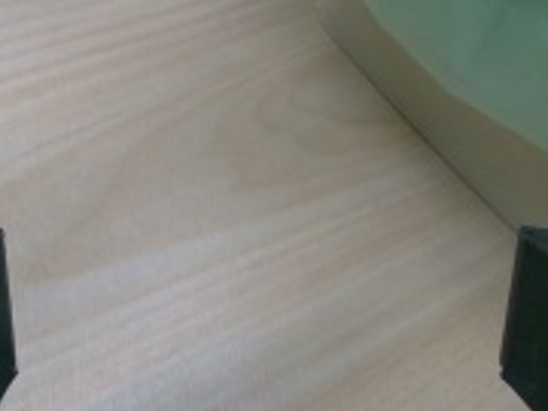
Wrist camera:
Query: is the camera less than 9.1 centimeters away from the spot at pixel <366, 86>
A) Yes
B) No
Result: B) No
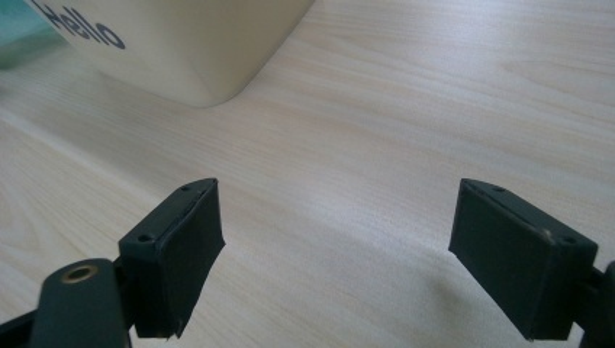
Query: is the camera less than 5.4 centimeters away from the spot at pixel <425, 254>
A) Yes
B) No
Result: B) No
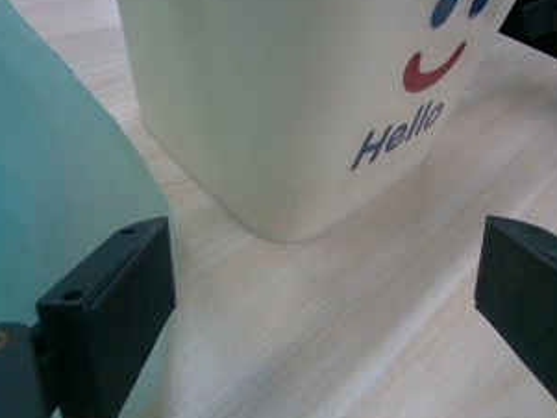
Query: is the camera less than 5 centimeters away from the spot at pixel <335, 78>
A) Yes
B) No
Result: B) No
